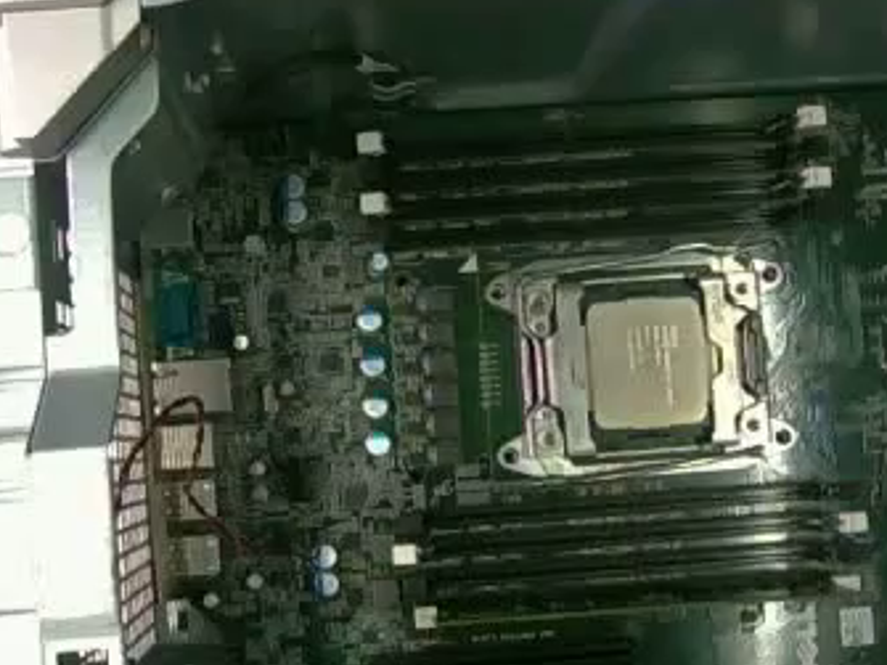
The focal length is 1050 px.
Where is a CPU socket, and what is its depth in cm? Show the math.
Pixel: (642, 348)
Edge pixels: (523, 372), (766, 353)
Size in the image = sqrt((766 - 523)**2 + (372 - 353)**2) = 244 px
Physical size ~ 8.3 cm
Depth = focal length * physical size / size in the image = 1050 * 8.3 / 244 = 35.7 cm
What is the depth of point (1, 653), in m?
0.370
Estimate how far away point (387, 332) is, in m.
0.358
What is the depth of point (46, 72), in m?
0.211
